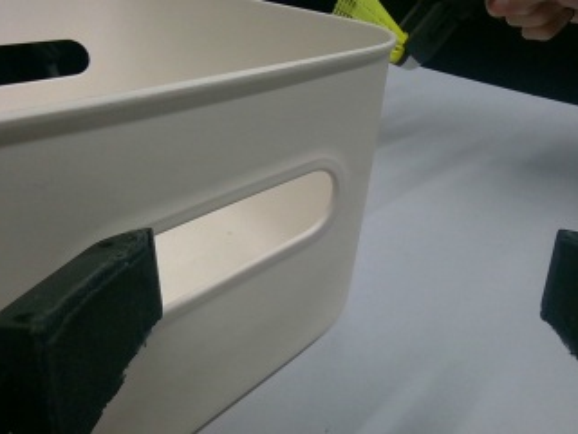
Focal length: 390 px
depth from camera for pixel (345, 387)
Answer in mm. Digits only. Answer: 187
Find the depth of pixel (219, 201). Answer in mm. Digits only. Answer: 97
Would pixel (376, 395) be farther from the viewpoint than pixel (316, 199)? Answer: Nope.
Compute the norm of the vector from pixel (315, 400) to pixel (188, 245). Answer in mm. Digits only. Answer: 137
Who's farther from the camera here, pixel (188, 245) or pixel (380, 416)? Answer: pixel (188, 245)
i need the depth for pixel (315, 400)
Answer in mm. Digits only. Answer: 183
